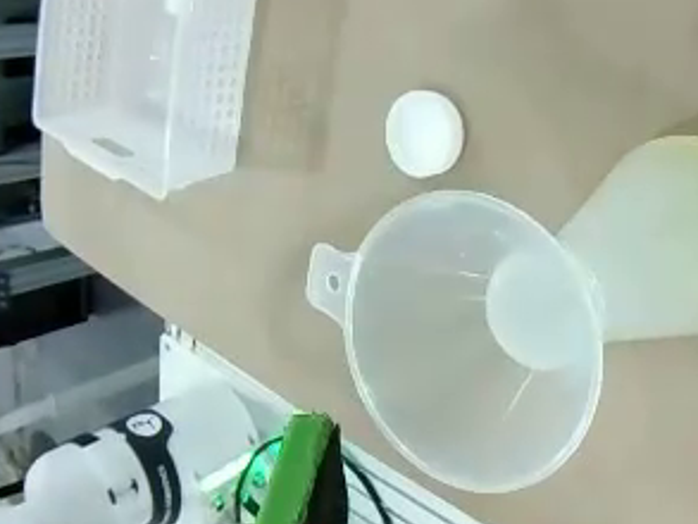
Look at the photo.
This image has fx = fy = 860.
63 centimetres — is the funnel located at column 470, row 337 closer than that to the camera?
Yes
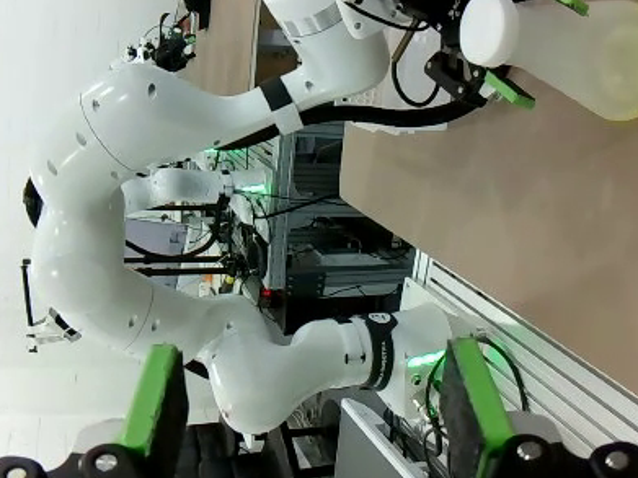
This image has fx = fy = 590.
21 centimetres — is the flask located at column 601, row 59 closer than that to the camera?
No
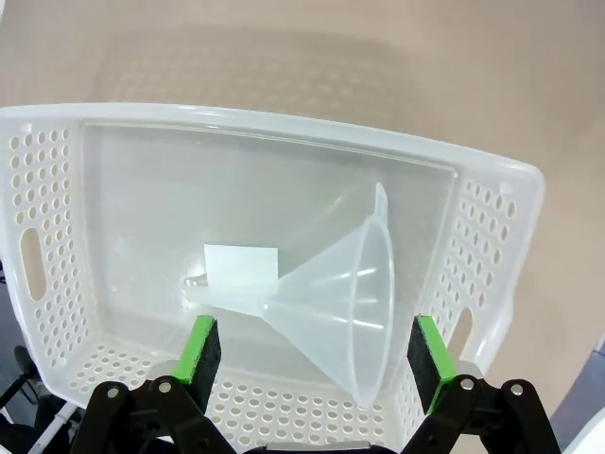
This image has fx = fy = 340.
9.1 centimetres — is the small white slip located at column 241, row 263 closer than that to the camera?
No
